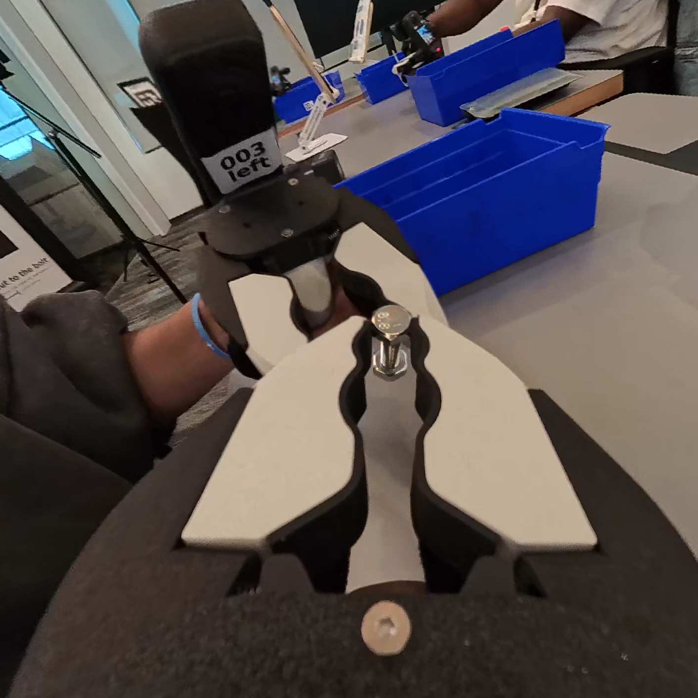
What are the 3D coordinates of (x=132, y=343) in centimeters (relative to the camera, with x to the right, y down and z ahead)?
(-20.4, -0.5, 41.0)

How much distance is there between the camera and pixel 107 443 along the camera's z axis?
0.372 m

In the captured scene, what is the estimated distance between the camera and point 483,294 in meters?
0.406

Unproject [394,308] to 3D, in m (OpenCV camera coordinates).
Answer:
(0.017, -0.014, 0.136)

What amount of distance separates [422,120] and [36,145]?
444.7 centimetres

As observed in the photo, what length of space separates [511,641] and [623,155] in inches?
25.81

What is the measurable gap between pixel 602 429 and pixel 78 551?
0.388 m

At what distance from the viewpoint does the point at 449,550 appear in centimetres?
7.0

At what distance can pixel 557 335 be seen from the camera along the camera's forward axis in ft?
1.054

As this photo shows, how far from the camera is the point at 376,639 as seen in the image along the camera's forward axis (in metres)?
0.051

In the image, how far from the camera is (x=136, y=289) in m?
3.643

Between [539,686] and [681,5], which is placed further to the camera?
[681,5]

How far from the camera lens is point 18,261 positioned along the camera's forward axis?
588mm

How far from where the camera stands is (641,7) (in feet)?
3.085

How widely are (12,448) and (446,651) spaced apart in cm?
36.4

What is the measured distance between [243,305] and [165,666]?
155 millimetres

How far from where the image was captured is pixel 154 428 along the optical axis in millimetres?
431

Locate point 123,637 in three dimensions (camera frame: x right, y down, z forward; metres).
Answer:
(-0.028, 0.037, 0.055)

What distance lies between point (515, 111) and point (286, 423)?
55.9 cm

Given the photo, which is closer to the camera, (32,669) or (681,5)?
(32,669)
